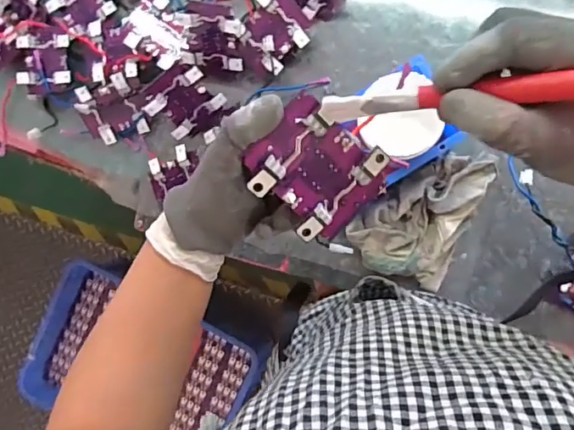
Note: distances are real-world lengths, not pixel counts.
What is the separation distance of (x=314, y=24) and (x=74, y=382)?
52.0 centimetres

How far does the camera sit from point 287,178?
13.24 inches

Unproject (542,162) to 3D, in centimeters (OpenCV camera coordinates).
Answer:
(13.6, -2.8, 25.2)

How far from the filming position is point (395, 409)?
261mm

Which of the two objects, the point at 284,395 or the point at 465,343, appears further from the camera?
the point at 465,343

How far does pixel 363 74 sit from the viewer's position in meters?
0.639

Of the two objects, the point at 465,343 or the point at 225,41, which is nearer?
the point at 465,343

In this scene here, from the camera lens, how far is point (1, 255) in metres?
1.630

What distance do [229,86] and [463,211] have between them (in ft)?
1.153

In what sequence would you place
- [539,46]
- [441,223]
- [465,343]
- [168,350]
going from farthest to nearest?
[441,223] → [168,350] → [465,343] → [539,46]

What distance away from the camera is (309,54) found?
660 mm

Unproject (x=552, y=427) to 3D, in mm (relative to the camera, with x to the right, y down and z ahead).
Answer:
(133, 107, 238)

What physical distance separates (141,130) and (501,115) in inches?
22.20

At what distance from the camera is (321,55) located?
25.98 inches

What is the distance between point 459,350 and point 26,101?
28.07 inches

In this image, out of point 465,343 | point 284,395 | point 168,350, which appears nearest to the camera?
point 284,395

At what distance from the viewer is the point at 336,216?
1.163 feet

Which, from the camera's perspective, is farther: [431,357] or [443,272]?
[443,272]

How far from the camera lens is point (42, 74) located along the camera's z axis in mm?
725

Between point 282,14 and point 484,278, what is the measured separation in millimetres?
429

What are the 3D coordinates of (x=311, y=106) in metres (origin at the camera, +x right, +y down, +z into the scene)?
(0.016, -0.072, 0.321)

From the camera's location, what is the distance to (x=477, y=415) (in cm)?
24.8

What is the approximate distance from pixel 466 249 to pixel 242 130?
1.344ft
